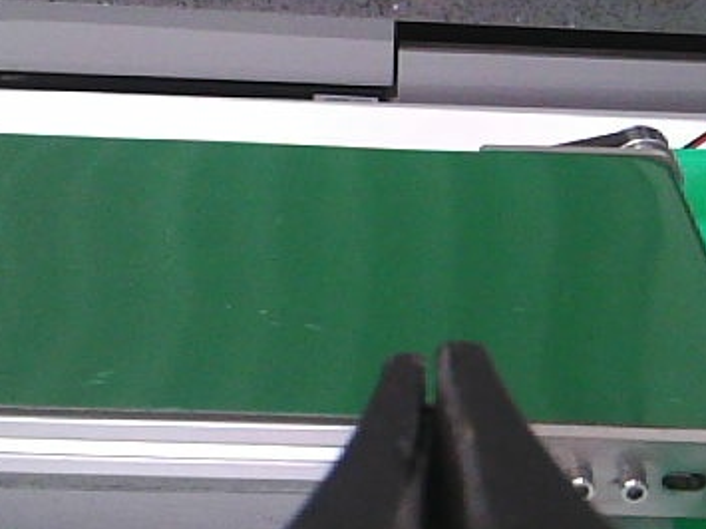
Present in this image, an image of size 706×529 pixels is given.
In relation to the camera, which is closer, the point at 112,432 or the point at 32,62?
the point at 112,432

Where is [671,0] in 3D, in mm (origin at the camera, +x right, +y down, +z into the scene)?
(172, -142, 508)

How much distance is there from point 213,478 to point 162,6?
1.096 feet

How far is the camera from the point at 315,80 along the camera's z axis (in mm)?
572

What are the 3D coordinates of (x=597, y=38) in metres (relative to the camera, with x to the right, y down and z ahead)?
(0.140, -0.129, 0.545)

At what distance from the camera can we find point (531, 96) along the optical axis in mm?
566

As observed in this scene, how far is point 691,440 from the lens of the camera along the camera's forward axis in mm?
252

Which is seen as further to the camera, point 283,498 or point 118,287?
point 118,287

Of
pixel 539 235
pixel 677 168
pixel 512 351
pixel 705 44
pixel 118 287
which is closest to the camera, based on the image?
pixel 512 351

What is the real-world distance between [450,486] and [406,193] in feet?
0.888

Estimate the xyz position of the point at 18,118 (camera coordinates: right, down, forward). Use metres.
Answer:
(-0.182, -0.081, 0.549)

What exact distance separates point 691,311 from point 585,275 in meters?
0.035

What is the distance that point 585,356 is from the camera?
28.2cm

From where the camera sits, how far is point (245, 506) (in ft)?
0.929

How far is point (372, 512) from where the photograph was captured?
0.081 meters

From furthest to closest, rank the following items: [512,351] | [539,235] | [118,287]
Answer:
1. [539,235]
2. [118,287]
3. [512,351]

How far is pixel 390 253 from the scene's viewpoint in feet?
1.068

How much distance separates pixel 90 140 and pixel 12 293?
96 millimetres

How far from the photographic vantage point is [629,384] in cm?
27.1

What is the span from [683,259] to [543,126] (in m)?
0.235

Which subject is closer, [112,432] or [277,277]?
[112,432]

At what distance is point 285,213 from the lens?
0.346 meters

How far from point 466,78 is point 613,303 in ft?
0.942
